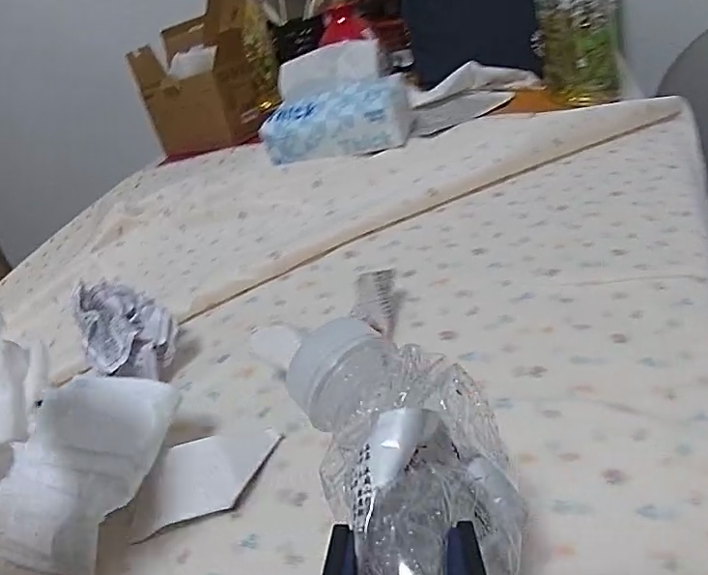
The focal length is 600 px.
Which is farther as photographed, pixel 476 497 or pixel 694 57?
pixel 694 57

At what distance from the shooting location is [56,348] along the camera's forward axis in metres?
0.41

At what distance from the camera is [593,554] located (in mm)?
182

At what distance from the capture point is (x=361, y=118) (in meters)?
0.55

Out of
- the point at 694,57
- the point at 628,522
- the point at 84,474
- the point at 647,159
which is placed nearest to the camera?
the point at 628,522

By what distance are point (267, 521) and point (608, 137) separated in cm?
43.8

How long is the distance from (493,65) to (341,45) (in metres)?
0.23

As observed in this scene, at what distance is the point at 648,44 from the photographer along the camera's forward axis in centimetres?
87.9

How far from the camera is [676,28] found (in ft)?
2.76

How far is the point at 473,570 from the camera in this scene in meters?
0.09

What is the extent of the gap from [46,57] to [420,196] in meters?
1.31

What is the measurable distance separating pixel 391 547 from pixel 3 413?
0.468 feet

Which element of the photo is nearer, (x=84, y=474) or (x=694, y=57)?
(x=84, y=474)

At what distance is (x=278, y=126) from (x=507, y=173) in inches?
9.30

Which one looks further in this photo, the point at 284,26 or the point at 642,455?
the point at 284,26

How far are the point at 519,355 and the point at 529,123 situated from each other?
0.947ft

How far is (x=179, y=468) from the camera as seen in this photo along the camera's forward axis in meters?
0.26

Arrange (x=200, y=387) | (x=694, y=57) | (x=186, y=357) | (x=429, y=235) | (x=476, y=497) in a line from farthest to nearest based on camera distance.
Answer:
1. (x=694, y=57)
2. (x=429, y=235)
3. (x=186, y=357)
4. (x=200, y=387)
5. (x=476, y=497)

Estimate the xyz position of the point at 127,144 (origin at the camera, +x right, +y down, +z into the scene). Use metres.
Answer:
(-0.556, -0.367, 1.369)

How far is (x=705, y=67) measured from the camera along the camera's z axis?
55.5cm

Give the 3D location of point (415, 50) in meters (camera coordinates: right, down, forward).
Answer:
(0.074, -0.308, 0.722)

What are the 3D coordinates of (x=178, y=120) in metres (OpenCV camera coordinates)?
(-0.241, -0.235, 0.773)

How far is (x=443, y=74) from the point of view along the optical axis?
71.0 centimetres
